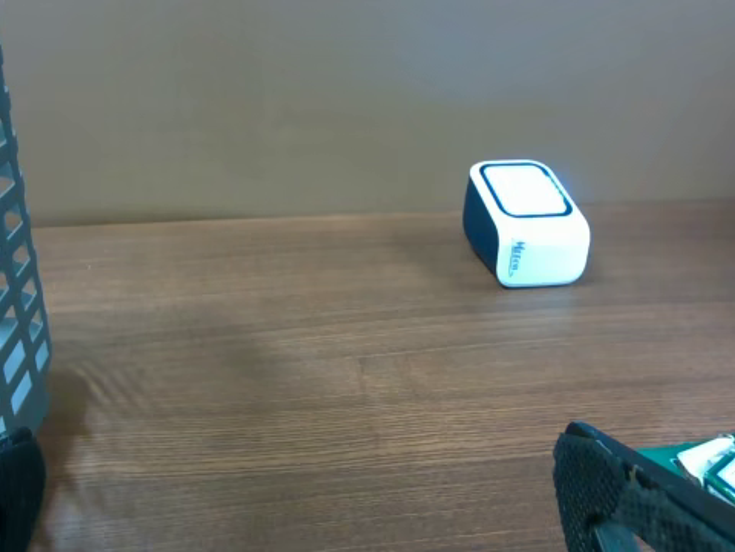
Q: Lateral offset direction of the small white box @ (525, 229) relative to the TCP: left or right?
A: Right.
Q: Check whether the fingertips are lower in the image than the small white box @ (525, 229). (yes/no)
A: Yes.
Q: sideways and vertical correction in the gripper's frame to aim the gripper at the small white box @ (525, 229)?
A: 20.1 centimeters to the right, 8.6 centimeters down.
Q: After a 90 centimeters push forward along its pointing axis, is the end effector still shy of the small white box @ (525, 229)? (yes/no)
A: No.
